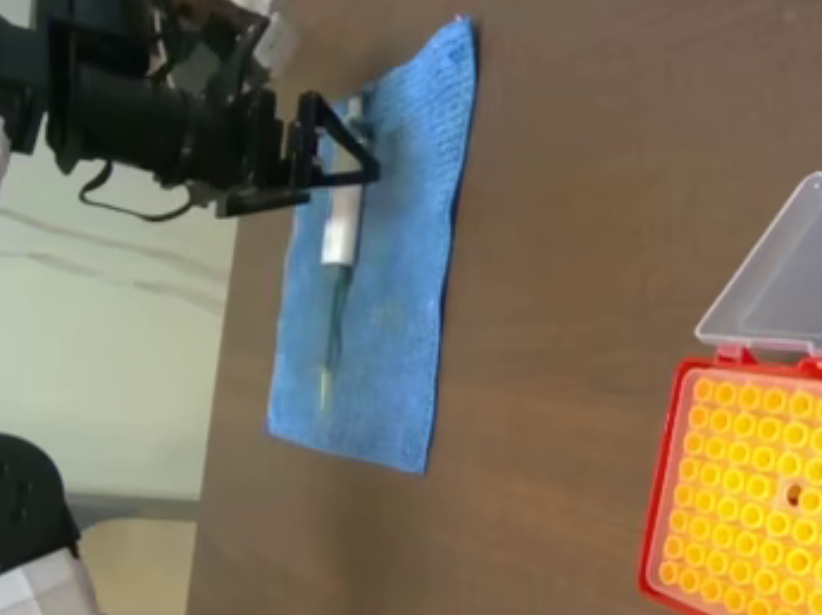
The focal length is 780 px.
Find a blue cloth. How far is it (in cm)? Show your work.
Location: (372, 420)
Edges: (345, 453), (393, 70)
Size in the image = √((393 − 345)² + (453 − 70)²) = 386 px
Physical size ≈ 30.4 cm
Depth = focal length × physical size / size in the image = 780 × 30.4 / 386 = 61.4 cm
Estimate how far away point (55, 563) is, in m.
0.408
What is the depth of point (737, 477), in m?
0.247
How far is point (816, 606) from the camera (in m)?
0.220
